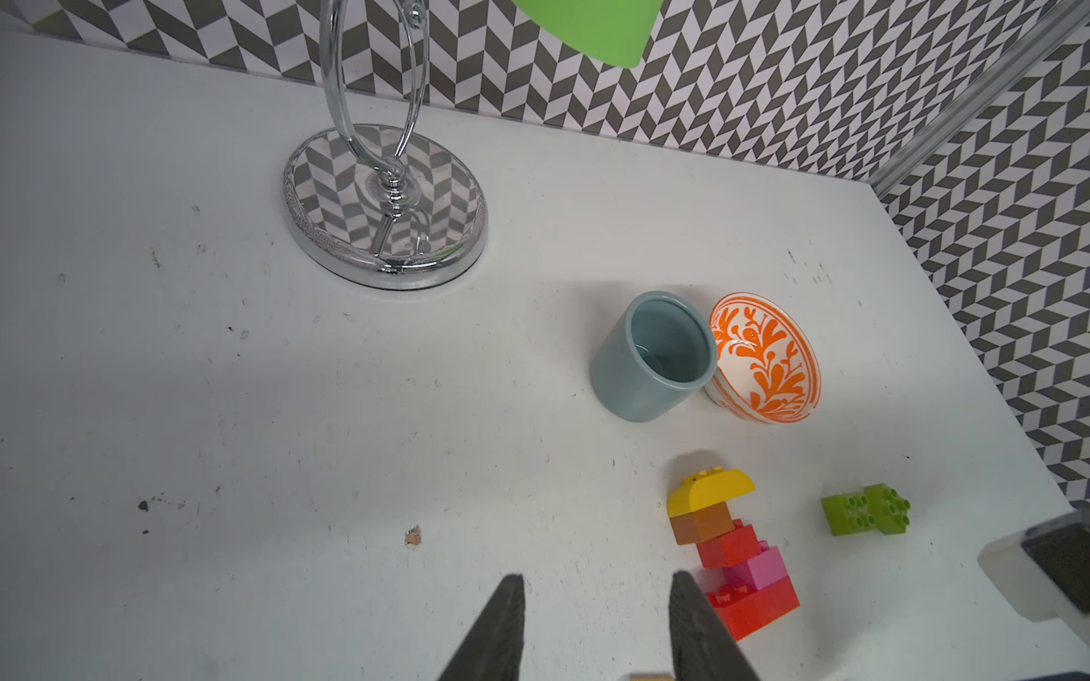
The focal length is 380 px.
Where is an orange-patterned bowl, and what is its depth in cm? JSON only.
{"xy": [766, 381], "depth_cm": 36.5}
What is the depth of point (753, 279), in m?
0.458
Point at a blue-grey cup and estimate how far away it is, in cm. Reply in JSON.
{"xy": [637, 386], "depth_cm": 27.1}
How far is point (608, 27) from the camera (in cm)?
18.5
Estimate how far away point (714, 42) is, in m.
0.426
